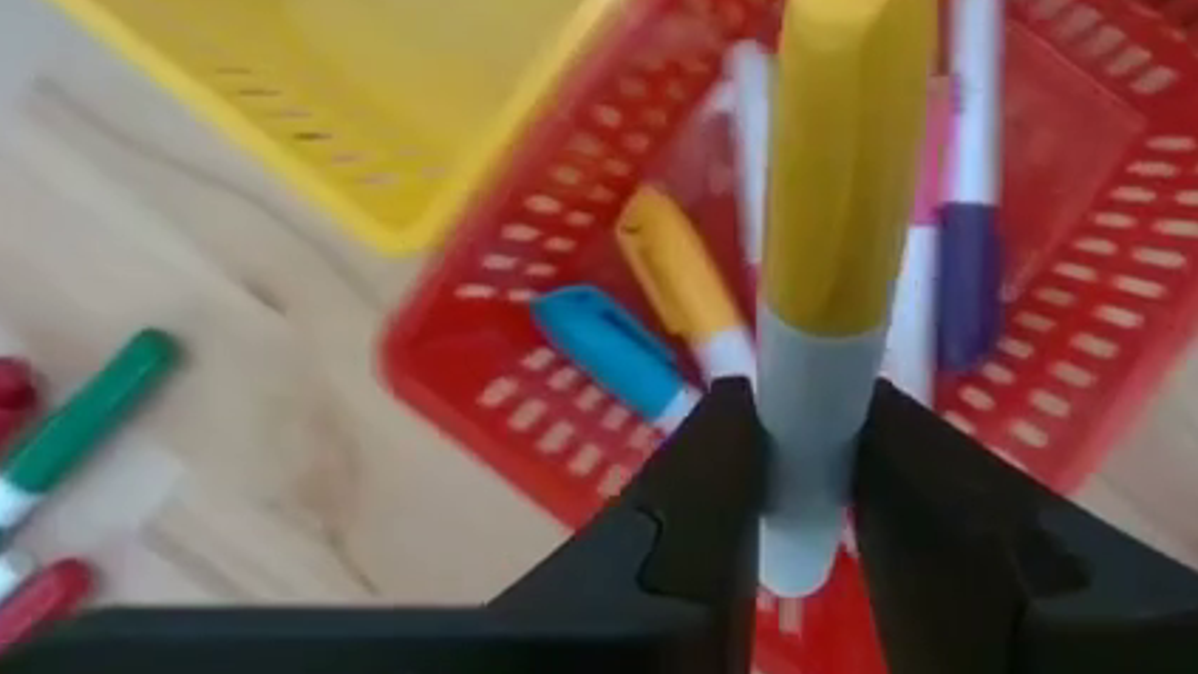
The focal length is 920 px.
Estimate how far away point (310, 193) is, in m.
0.161
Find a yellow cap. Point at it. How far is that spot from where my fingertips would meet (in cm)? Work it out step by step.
Where the fingertips would meet: at (804, 406), depth ~ 10.9 cm
Yellow cap: at (859, 35), depth ~ 6.3 cm
Forward = object depth - fingertip depth = 6.3 - 10.9 = -4.6 cm
Right of the fingertips ~ -0.1 cm
Down from the fingertips ~ -3.3 cm
Distance = sqrt(forward**2 + right**2 + down**2) = sqrt((-4.6)**2 + (-0.1)**2 + (-3.3)**2) = 5.7 cm
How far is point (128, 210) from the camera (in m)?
0.220
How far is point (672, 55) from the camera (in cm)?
18.6
